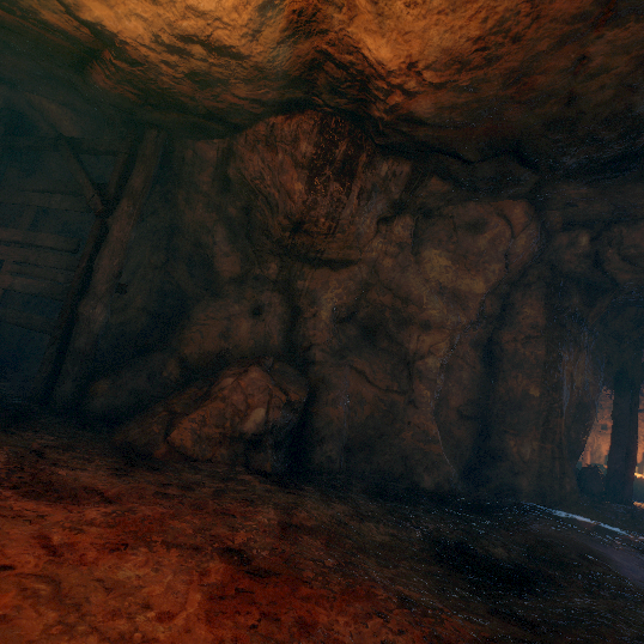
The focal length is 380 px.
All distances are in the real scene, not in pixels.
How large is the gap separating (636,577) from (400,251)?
16.3ft

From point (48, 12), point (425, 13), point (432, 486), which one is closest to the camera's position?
point (425, 13)

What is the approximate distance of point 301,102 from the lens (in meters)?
5.17

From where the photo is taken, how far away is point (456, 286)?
743 centimetres

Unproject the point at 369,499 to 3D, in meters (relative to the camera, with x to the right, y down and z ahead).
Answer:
(0.54, 2.04, 4.47)

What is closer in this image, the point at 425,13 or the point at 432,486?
the point at 425,13

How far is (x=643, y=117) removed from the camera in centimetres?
422

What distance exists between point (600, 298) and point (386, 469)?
6.03 meters

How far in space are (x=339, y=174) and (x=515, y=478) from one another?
633 centimetres

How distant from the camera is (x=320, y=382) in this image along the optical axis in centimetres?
605

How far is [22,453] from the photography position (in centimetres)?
343

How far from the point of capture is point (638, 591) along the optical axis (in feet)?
11.5

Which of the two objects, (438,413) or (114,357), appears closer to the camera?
(114,357)

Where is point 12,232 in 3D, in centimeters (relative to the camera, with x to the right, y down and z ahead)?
(-534, -155, 656)

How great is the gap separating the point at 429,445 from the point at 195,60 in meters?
6.25

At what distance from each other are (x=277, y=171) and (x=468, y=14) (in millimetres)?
3274

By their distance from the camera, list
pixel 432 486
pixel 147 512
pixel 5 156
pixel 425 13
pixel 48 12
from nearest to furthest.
1. pixel 147 512
2. pixel 425 13
3. pixel 48 12
4. pixel 432 486
5. pixel 5 156

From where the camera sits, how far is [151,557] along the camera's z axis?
223cm

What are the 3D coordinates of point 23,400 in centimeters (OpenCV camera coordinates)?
(-417, 109, 539)

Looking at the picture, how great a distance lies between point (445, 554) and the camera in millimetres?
3505

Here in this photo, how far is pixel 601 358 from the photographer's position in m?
9.54

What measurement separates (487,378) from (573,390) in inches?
82.2

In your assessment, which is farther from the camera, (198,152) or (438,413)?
(438,413)
